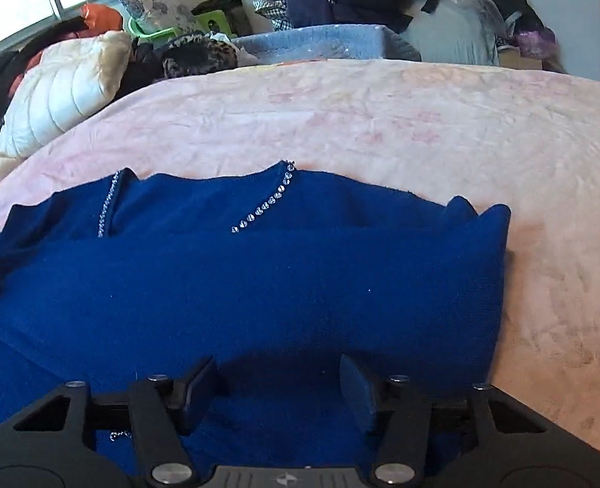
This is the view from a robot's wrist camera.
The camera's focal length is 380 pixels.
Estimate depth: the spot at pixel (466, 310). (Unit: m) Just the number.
0.152

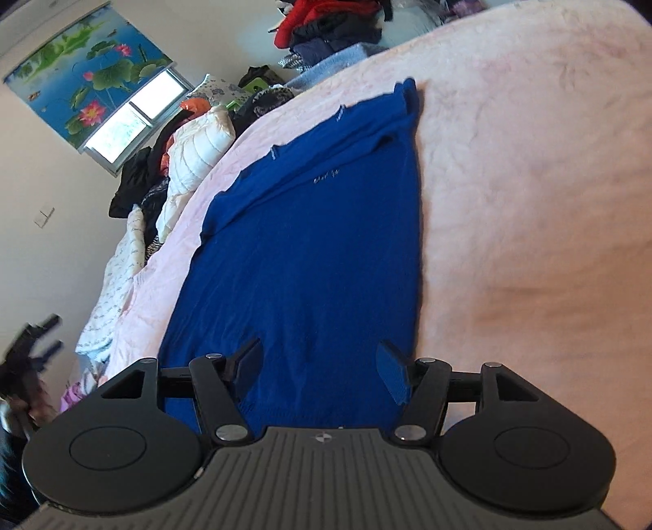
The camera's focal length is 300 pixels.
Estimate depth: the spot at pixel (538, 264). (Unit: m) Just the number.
0.161

